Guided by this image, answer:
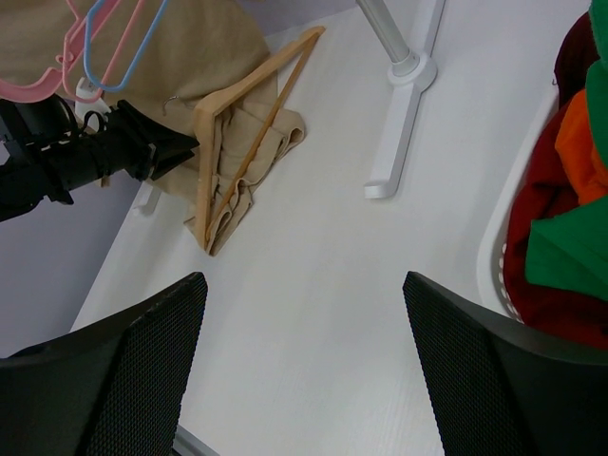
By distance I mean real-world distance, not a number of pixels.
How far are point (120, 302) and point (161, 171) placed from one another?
0.268 m

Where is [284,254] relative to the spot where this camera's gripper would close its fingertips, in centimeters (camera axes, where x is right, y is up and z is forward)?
(-2.9, -1.0, 34.1)

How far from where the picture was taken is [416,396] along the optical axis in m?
0.332

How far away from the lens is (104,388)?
0.251 ft

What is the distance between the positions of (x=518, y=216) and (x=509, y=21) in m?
0.312

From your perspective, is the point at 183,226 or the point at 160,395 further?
the point at 183,226

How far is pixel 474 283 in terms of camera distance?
0.343m

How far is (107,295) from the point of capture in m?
0.699

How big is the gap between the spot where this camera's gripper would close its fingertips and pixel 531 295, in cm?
20.0

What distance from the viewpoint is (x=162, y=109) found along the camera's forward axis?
2.055ft

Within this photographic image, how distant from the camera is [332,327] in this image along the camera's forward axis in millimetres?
407

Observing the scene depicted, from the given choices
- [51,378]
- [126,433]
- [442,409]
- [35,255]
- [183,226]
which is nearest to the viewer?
[51,378]

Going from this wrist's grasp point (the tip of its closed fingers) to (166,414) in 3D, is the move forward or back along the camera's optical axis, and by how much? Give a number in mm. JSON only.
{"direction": "back", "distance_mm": 40}

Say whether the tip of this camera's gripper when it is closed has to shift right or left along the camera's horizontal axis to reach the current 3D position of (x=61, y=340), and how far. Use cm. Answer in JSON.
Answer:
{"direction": "left", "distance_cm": 5.5}

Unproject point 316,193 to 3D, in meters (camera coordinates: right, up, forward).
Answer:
(0.012, 0.052, 0.501)

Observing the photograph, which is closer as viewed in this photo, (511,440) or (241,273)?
(511,440)

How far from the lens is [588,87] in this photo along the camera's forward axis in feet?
0.652

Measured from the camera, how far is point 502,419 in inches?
3.03

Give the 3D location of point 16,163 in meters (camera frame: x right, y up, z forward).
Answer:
(-0.335, 0.079, 0.423)

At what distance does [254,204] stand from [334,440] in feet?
1.108

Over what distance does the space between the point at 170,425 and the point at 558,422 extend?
10.2 cm

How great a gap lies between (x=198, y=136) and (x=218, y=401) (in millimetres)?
431

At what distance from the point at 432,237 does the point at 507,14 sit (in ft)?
0.980

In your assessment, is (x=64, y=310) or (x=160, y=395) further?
(x=64, y=310)

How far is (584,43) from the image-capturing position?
272mm

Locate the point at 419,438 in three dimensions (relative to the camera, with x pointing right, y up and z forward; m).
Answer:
(0.096, -0.177, 0.317)

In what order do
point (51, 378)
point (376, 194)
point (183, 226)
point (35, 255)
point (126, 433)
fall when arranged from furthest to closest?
point (35, 255) > point (183, 226) > point (376, 194) > point (126, 433) > point (51, 378)
